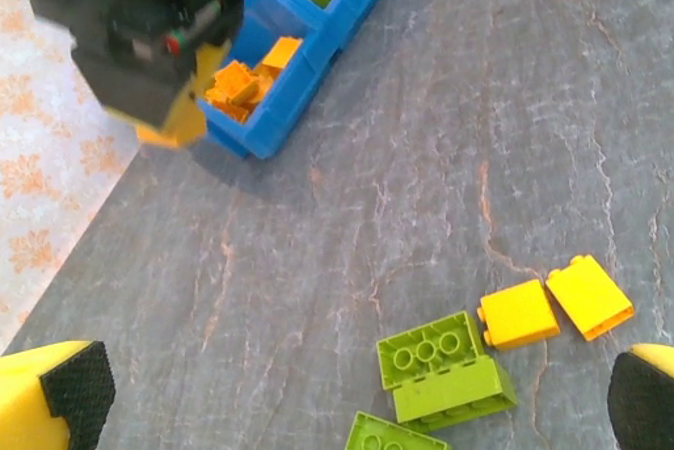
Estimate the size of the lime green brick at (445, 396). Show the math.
Physical size ≈ 6.8 cm
Endpoints: (396, 410), (509, 378)
Size in the image = √((509 - 396)² + (410 - 378)²) = 117 px
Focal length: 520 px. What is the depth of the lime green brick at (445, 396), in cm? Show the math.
Distance = focal length · physical size / size in the image = 520 · 6.8 / 117 = 30.2 cm
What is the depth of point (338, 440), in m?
0.340
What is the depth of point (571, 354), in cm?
29.8
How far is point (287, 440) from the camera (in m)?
0.358
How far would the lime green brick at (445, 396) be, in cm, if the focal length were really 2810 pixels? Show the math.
Distance = focal length · physical size / size in the image = 2810 · 6.8 / 117 = 163.3 cm
